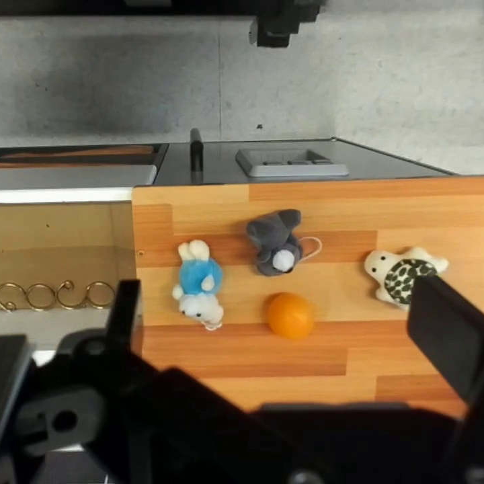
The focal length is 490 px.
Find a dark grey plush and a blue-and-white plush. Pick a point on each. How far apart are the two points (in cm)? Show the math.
Dark grey plush: at (274, 240), depth ~ 42.2 cm
Blue-and-white plush: at (199, 277), depth ~ 43.8 cm
Gap in the image plane ~ 7.1 cm
Depth gap = 43.8 - 42.2 = 1.6 cm
Total distance = sqrt(gap in the image plane**2 + depth gap**2) = sqrt(7.1**2 + 1.6**2) = 7.3 cm
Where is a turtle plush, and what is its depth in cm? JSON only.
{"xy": [400, 272], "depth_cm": 43.8}
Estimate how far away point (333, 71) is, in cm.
102.2
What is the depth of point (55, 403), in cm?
11.0
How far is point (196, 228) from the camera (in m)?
0.456
